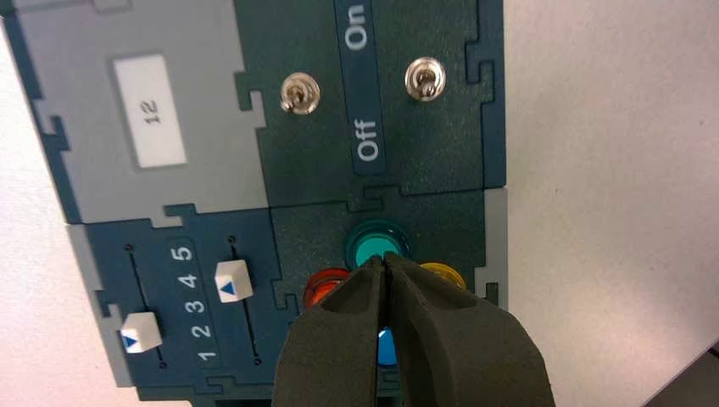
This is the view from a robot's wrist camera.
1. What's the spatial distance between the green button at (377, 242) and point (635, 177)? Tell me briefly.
Best guess: 194 millimeters.
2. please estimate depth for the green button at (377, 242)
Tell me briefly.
Roughly 167 millimeters.
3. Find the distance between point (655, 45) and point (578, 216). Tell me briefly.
Close to 113 millimeters.
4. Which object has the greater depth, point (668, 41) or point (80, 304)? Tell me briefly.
Point (80, 304).
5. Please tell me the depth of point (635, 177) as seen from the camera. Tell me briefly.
Around 242 millimeters.
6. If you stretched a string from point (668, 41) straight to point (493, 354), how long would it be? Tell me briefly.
Approximately 254 millimeters.
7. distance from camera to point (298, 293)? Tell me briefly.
Close to 187 millimeters.
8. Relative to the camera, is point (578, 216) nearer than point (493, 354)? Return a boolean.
False
